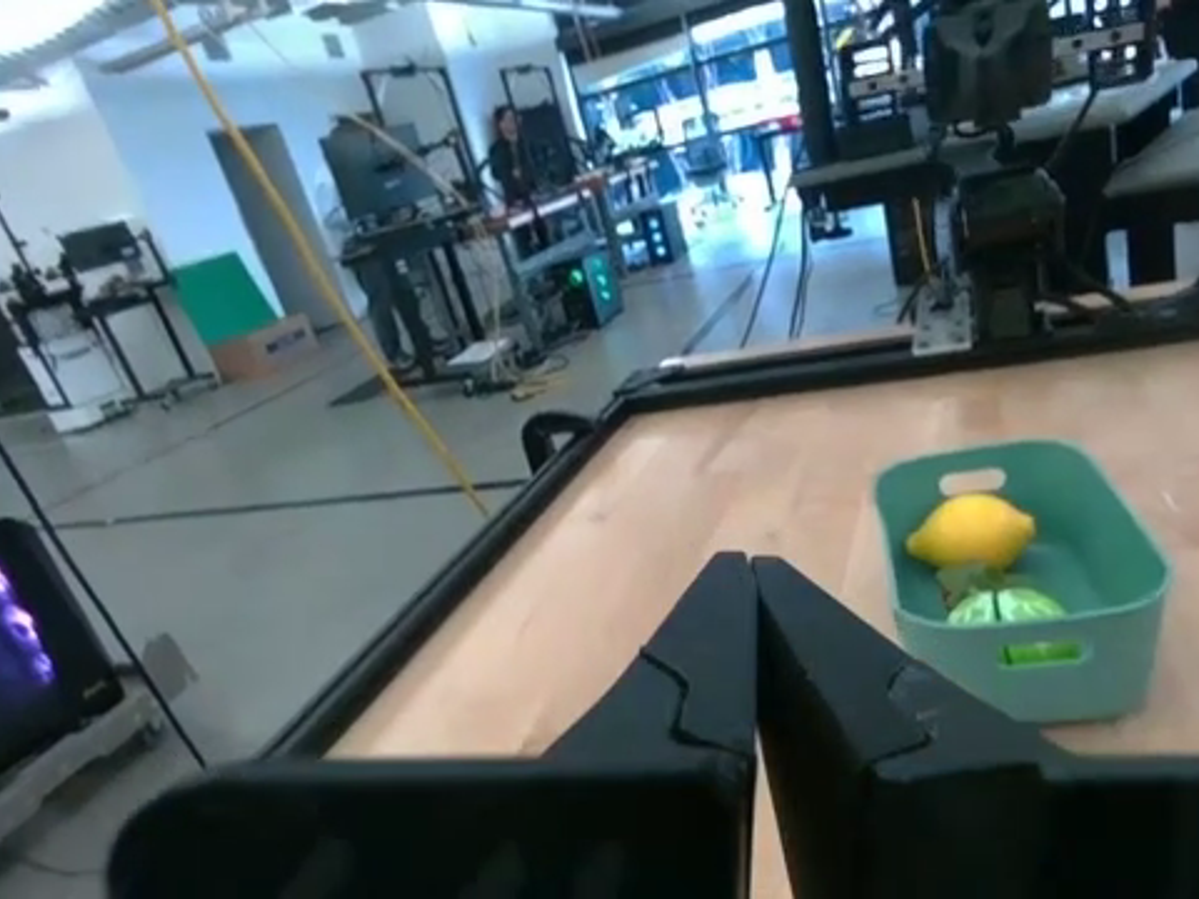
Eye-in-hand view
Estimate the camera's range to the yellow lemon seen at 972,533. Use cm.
~39.7cm

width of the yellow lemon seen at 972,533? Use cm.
~3.5cm

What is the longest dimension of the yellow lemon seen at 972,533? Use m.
~0.055m

